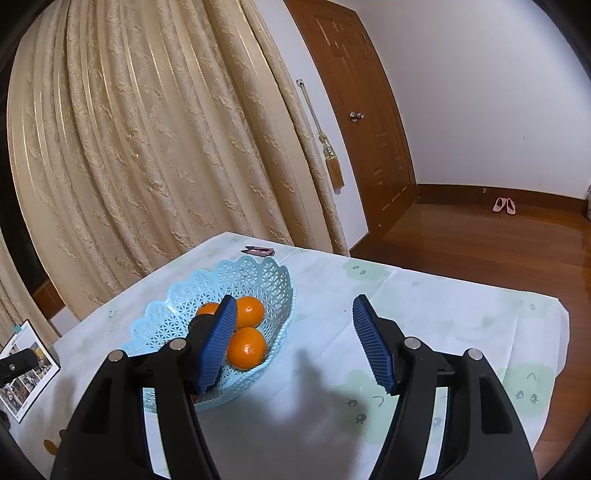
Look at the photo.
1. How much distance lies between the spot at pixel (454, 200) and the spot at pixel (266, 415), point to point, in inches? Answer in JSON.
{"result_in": 94.0}
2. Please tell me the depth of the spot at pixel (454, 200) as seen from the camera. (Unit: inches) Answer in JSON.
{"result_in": 71.0}
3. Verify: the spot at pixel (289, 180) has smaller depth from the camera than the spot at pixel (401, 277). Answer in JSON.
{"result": false}
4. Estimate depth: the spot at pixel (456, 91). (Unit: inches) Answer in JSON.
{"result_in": 49.4}
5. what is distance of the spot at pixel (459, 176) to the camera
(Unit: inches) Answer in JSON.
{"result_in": 65.6}
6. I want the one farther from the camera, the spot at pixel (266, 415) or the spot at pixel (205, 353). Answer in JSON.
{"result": "spot at pixel (266, 415)"}
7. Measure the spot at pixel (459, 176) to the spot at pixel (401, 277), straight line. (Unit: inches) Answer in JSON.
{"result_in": 85.0}
